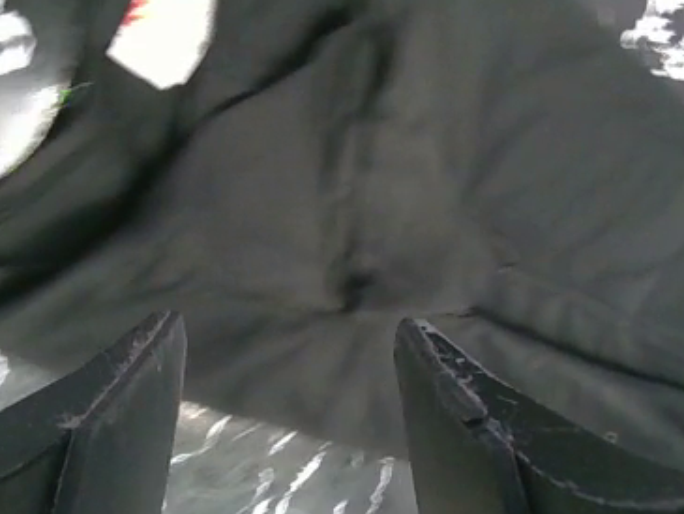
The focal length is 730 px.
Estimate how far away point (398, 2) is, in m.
0.27
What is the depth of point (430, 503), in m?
0.11
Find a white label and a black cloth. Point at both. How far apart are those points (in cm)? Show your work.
White label: pixel (160, 42), depth ≈ 24.5 cm
Black cloth: pixel (405, 134), depth ≈ 29.9 cm
Gap in the image plane ≈ 9.3 cm
Depth gap = 29.9 - 24.5 = 5.4 cm
Distance = √(gap in the image plane² + depth gap²) = √(9.3² + 5.4²) = 10.8 cm
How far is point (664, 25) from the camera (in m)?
0.34
